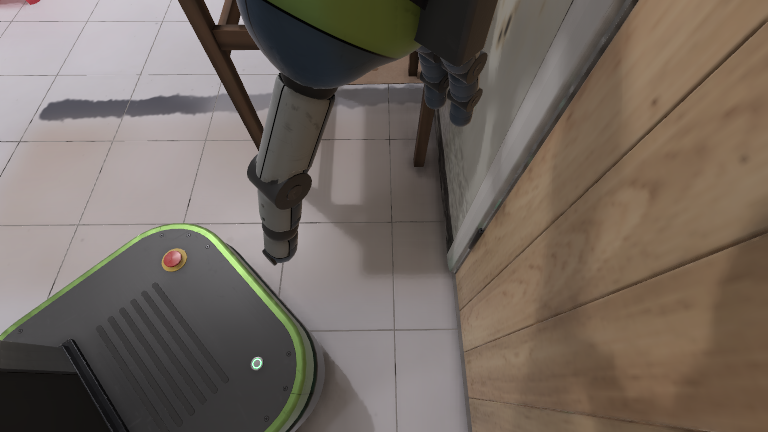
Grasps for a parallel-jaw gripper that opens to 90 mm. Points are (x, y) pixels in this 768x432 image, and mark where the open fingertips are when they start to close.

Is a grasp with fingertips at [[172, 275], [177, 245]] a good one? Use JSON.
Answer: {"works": true}

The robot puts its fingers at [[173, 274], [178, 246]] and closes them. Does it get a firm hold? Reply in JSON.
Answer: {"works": true}

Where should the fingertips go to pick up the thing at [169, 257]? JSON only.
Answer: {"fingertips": [[163, 271], [184, 247]]}

